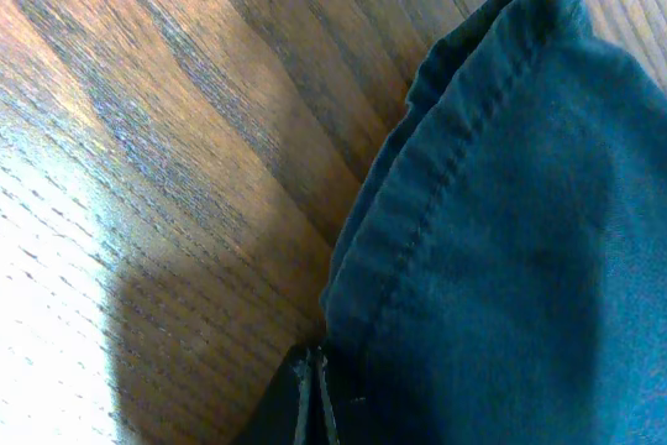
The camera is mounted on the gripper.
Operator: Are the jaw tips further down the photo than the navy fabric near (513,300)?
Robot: Yes.
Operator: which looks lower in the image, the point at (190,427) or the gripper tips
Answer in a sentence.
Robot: In the image, the point at (190,427) appears lower than the gripper tips.
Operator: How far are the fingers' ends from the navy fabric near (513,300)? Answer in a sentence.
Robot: Measured at the fingertips, my distance to the navy fabric near (513,300) is 0.050 m.
